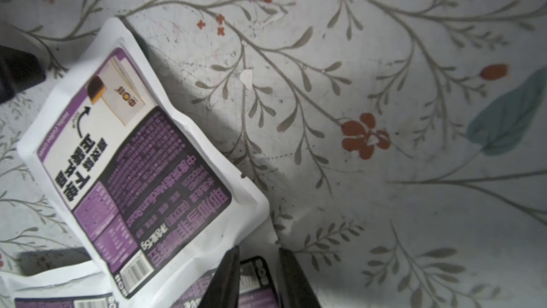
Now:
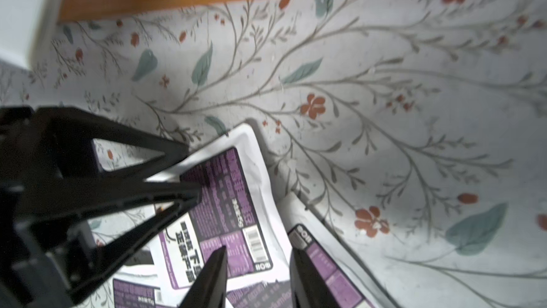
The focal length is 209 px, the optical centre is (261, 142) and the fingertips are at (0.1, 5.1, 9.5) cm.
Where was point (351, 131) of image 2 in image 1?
[325, 8]
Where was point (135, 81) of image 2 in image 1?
[7, 2]
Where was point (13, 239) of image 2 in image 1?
out of view
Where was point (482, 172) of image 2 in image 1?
[512, 28]
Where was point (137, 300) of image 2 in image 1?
out of view
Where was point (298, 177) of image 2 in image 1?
[257, 94]
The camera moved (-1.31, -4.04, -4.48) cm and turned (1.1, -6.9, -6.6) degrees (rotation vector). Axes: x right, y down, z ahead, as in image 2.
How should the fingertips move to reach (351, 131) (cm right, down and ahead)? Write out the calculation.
Match in image 1: (325, 8)
Lens distortion: small
Without the rotation = (325, 8) rotated by (-1.1, 6.9, 6.6) degrees = (368, 17)
Shift in y = 17 - 131 = -114 px
Pixels from centre = 17 - 142 = -125 px
Depth = (focal length * move down - pixels from centre * move ahead) / shift = (209 * (-4.04) - (-125) * (-4.48)) / (-114) = (-844.36 - 560) / (-114) = -1404.36 / (-114) = 12.3 cm
Right of the camera = (x - centre x) * depth / focal length = (351 - 261) * 12.3 / 209 = 5.3 cm
Down from the camera = (y - centre y) * depth / focal length = (131 - 142) * 12.3 / 209 = -0.6 cm
Offset = (right, down, depth) - fingertips = (5.3, -0.6, 12.3) - (0.1, 5.1, 9.5) = (5.2, -5.7, 2.8) cm
Would the fingertips close on that exact spot? no
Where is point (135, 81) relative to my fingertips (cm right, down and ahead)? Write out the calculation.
Match in image 1: (7, 2)
Lens distortion: small
Without the rotation = (7, 2) rotated by (-1.1, 6.9, 6.6) degrees = (79, 0)
Shift in y = 0 - 81 = -81 px
Pixels from centre = 0 - 142 = -142 px
Depth = (focal length * move down - pixels from centre * move ahead) / shift = (209 * (-4.04) - (-142) * (-4.48)) / (-81) = (-844.36 - 636.16) / (-81) = -1480.52 / (-81) = 18.3 cm
Right of the camera ~ -11.0 cm
Down from the camera ~ -5.0 cm
Offset = (right, down, depth) - fingertips = (-11.0, -5.0, 18.3) - (0.1, 5.1, 9.5) = (-11.1, -10.1, 8.8) cm
Would the fingertips close on that exact spot? no
